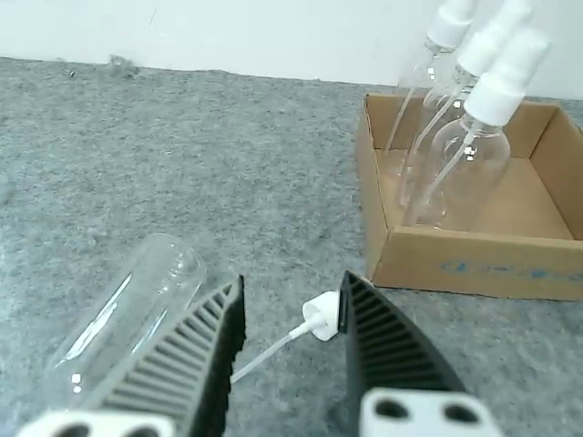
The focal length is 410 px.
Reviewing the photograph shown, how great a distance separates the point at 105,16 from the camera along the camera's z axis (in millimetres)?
433

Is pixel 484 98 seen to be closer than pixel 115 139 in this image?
Yes

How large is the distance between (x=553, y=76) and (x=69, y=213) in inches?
19.22

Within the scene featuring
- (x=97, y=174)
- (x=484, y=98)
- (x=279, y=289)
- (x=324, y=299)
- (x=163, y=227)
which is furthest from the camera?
(x=97, y=174)

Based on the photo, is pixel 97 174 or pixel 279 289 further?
pixel 97 174

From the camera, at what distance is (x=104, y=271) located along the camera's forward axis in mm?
271

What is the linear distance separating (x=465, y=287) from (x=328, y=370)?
10.2 centimetres

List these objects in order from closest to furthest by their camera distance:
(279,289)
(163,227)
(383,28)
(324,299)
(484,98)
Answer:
(484,98) → (324,299) → (279,289) → (163,227) → (383,28)

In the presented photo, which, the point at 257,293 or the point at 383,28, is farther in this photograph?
the point at 383,28

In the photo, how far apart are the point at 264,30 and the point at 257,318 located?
0.314 meters

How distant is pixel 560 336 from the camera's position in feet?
0.809

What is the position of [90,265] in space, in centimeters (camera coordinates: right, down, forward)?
(-13.3, 3.0, 27.5)

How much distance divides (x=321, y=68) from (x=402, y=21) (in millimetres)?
94

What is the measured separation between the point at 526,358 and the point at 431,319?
5.5 cm

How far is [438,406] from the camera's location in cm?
7.3

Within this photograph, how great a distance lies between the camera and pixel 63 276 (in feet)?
0.879

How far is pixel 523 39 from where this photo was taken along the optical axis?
18.5 centimetres

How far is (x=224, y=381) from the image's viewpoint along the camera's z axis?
0.329ft

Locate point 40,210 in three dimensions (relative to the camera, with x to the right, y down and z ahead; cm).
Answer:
(-18.7, -0.8, 30.8)

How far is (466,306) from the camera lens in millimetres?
260

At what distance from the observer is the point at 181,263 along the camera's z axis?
0.276 m

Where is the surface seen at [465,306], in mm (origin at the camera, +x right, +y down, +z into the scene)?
(111, 54, 260)

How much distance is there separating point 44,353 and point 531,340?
0.282m
